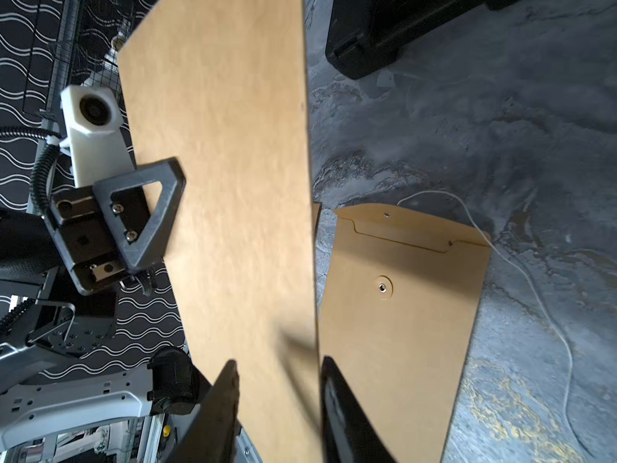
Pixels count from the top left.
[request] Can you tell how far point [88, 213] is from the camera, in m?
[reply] I'd estimate 0.169 m.
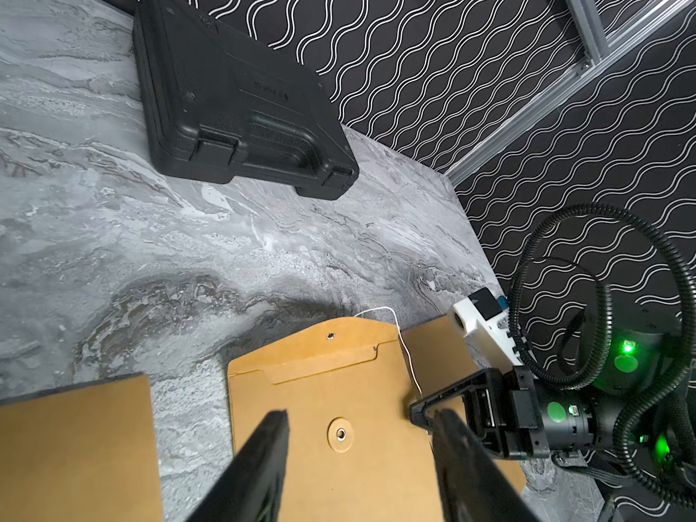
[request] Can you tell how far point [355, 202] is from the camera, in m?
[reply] I'd estimate 0.490 m.
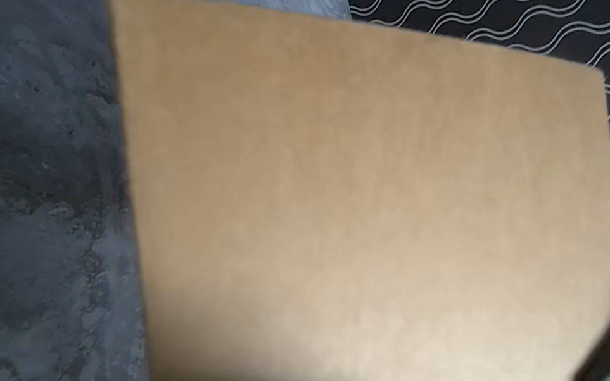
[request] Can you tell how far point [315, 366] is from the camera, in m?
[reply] I'd estimate 0.079 m.
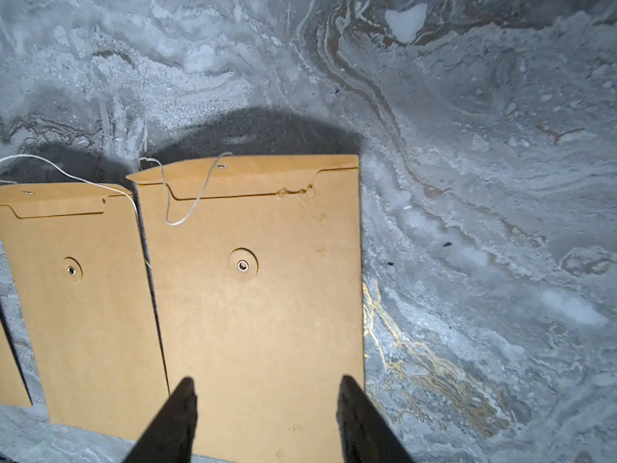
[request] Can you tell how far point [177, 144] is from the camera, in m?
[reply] I'd estimate 0.214 m.
